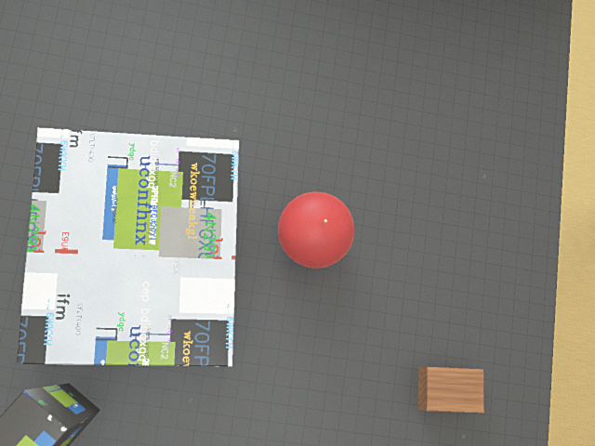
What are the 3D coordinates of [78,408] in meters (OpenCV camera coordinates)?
(-0.164, 0.139, 0.528)

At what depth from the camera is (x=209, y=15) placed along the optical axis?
0.70 m

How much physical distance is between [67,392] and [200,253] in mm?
151

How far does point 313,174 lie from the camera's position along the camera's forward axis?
688 mm

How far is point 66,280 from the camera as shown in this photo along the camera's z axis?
1.821ft

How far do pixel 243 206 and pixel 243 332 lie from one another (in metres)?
0.12

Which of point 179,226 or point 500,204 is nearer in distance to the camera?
point 179,226

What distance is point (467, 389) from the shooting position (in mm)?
646

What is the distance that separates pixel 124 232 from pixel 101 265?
0.103 feet

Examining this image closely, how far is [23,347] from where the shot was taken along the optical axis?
540 mm

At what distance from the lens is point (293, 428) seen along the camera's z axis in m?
0.64

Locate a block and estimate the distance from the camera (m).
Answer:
(451, 389), 0.643 m

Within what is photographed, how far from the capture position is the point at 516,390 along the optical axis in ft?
2.23

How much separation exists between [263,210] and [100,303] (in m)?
0.18

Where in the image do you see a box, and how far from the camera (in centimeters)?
[130, 251], 56.8 centimeters

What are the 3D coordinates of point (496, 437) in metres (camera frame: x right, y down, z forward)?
(0.189, 0.203, 0.667)

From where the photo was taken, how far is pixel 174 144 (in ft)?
1.94

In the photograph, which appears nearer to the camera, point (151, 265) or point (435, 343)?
point (151, 265)
